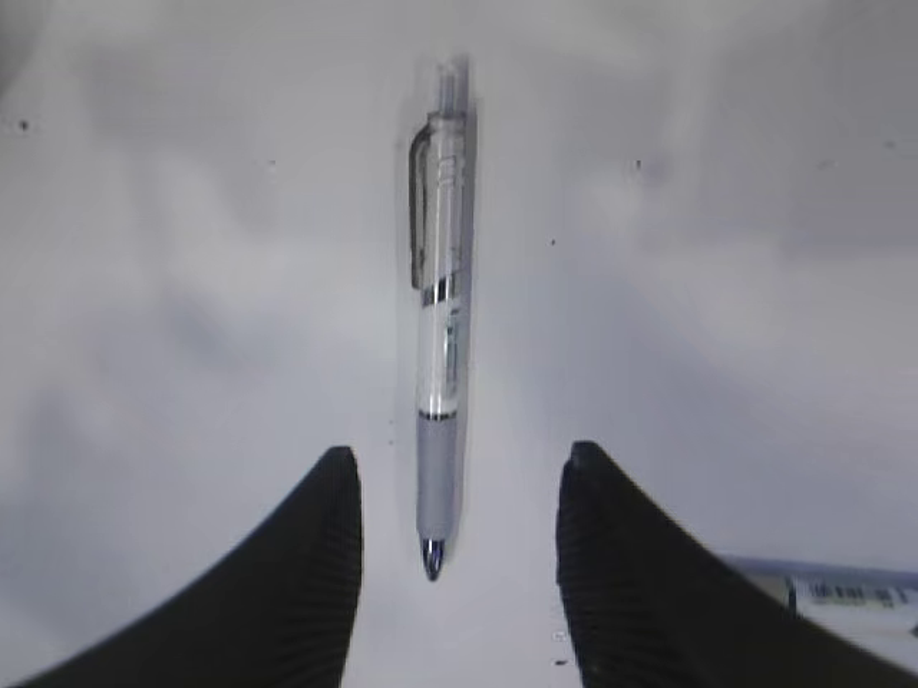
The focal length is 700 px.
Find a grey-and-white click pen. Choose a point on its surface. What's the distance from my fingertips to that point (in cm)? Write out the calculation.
Where the fingertips would meet: at (454, 463), depth ≈ 12.1 cm
Grey-and-white click pen: at (441, 323), depth ≈ 20.5 cm
Ahead = object depth - fingertip depth = 20.5 - 12.1 = 8.4 cm
Right of the fingertips ≈ -0.5 cm
Down from the fingertips ≈ -2.3 cm
Distance = sqrt(ahead^2 + right^2 + down^2) = sqrt(8.4^2 + (-0.5)^2 + (-2.3)^2) = 8.7 cm
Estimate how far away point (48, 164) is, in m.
0.221
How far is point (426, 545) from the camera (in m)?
0.221
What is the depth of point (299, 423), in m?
0.225
